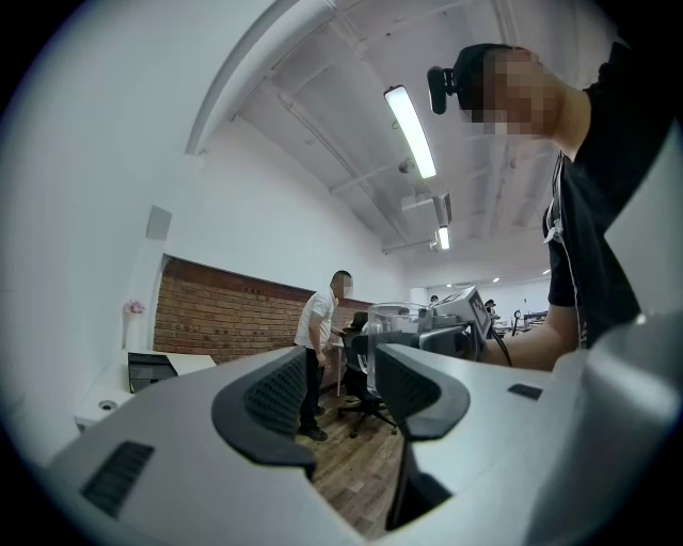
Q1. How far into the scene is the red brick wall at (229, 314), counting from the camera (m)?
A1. Approx. 1.17 m.

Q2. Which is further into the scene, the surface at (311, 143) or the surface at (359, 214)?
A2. The surface at (359, 214).

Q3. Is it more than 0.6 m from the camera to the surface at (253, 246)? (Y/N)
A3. Y.

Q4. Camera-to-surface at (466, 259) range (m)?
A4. Approx. 3.58 m.

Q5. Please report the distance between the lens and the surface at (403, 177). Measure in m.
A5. Approx. 2.09 m.

